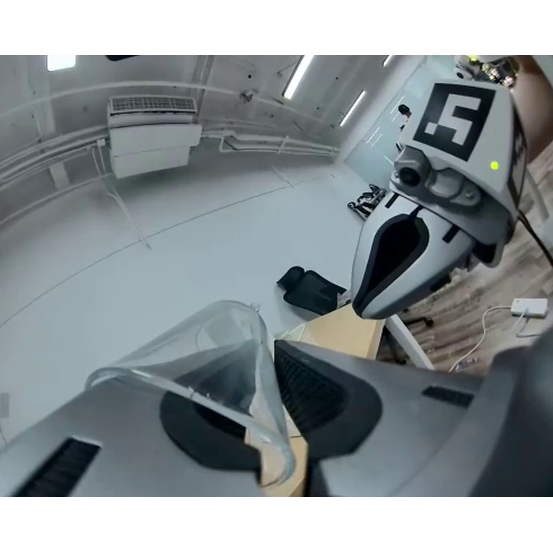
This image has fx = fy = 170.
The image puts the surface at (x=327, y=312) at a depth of 1.5 meters.
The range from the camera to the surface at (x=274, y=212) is 2.3 meters.
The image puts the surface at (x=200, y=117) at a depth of 1.6 meters.
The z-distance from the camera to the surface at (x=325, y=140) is 4.4 meters.
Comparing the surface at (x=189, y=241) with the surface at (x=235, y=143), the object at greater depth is the surface at (x=235, y=143).
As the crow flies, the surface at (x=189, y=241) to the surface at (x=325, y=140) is 5.5 meters.
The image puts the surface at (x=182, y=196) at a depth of 1.7 meters.
